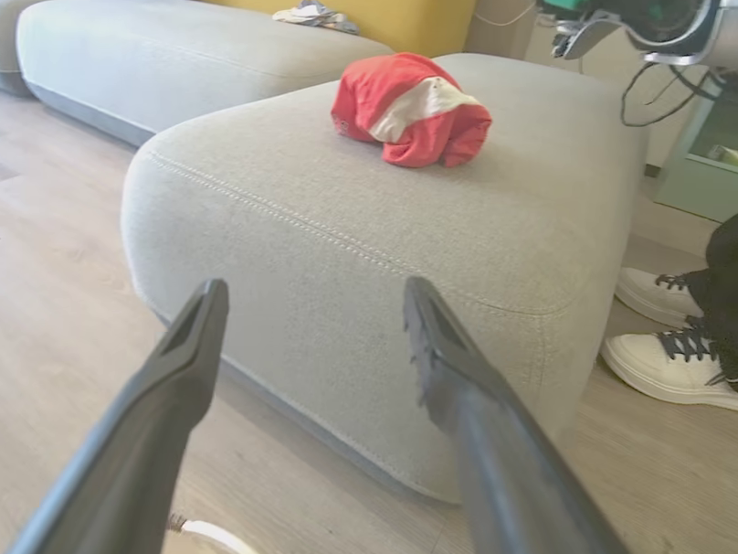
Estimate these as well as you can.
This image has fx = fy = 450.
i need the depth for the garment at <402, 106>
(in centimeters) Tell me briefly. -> The distance between the lens and the garment at <402, 106> is 45.2cm.
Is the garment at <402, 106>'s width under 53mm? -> No.
